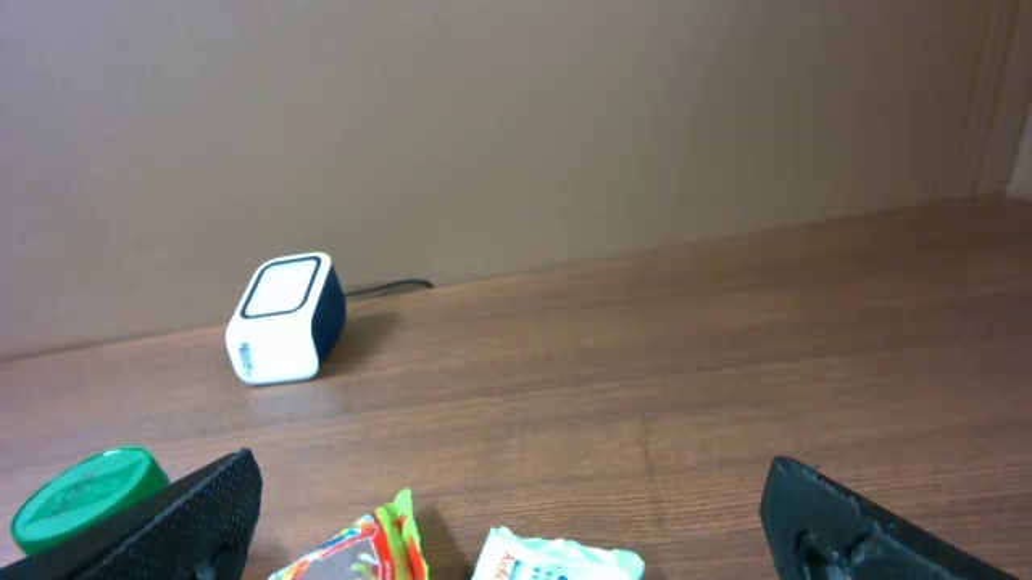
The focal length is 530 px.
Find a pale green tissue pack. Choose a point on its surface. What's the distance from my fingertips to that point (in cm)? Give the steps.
Where the fingertips would meet: pixel (510, 480), depth ≈ 9.5 cm
Pale green tissue pack: pixel (503, 553), depth ≈ 25.8 cm
Ahead = object depth − fingertip depth = 25.8 − 9.5 = 16.3 cm
Right of the fingertips ≈ -0.3 cm
Down from the fingertips ≈ 9.7 cm
Total distance = √(ahead² + right² + down²) = √(16.3² + (-0.3)² + 9.7²) = 19.0 cm
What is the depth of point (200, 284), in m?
0.65
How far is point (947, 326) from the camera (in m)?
0.40
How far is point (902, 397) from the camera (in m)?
0.34
